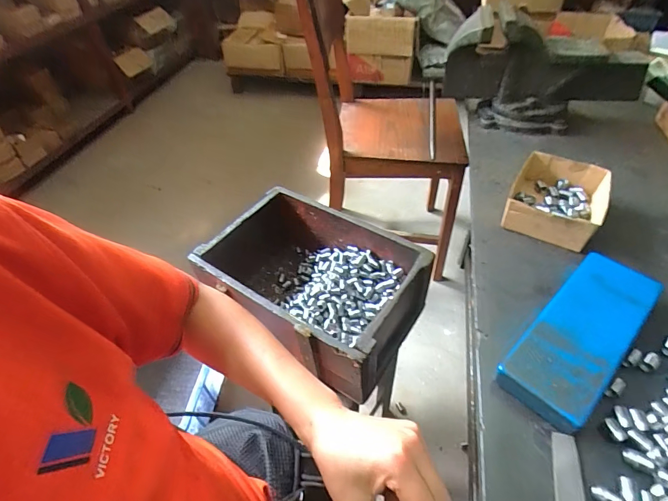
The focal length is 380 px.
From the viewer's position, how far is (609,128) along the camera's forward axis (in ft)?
2.55

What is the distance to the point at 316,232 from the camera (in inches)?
30.79

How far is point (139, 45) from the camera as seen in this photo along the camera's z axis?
215.0cm

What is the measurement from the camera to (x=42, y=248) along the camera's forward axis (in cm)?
21.2

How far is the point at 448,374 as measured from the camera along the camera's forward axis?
1.05 m

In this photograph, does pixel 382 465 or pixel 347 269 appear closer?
pixel 382 465

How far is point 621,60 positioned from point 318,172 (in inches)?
52.73

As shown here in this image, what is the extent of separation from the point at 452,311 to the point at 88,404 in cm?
111.8

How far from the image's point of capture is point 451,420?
0.96 meters

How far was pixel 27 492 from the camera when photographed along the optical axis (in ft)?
0.55

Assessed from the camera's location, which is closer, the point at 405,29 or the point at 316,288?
the point at 316,288

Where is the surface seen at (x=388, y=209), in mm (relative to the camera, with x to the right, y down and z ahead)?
(238, -177, 1659)

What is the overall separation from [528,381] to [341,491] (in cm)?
22.9

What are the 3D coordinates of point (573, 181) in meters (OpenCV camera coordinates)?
(0.409, -0.118, 0.650)

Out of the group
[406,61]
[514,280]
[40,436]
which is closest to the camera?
[40,436]

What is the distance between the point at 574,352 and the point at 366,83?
6.820ft

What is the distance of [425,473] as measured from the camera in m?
0.27

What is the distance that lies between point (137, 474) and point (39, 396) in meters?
0.08

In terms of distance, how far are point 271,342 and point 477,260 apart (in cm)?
33.7

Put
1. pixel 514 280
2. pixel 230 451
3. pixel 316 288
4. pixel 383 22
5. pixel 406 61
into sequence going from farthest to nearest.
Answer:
pixel 406 61, pixel 383 22, pixel 316 288, pixel 514 280, pixel 230 451

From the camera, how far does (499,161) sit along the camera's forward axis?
733 millimetres

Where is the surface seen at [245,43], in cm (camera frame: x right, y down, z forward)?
(-53.0, -125.0, 229.6)

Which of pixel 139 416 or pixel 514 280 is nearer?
pixel 139 416
